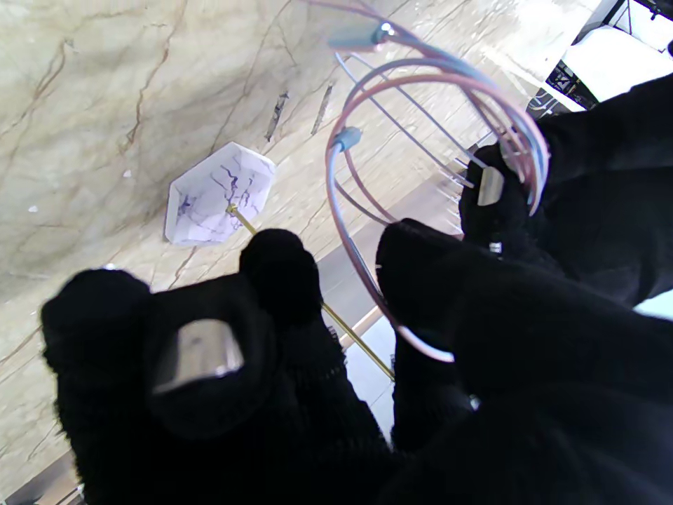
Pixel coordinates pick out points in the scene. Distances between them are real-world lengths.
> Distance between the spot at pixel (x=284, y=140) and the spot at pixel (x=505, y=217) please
approx. 22.8 centimeters
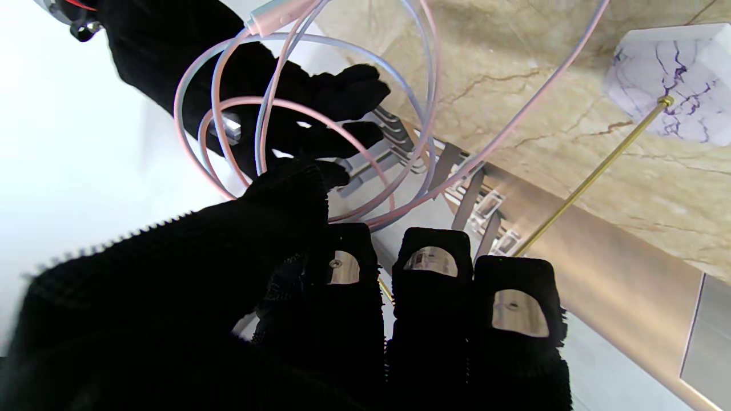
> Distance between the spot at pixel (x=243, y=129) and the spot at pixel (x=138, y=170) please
approx. 163.4 centimeters
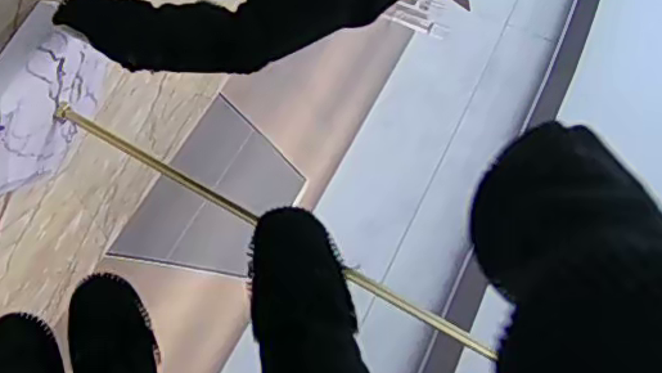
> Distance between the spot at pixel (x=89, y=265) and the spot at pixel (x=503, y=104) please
approx. 50.7 centimeters
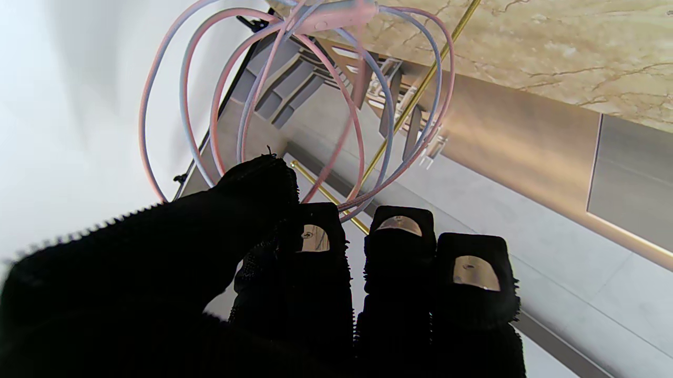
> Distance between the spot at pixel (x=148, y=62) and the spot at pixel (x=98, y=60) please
approx. 19.2 centimeters
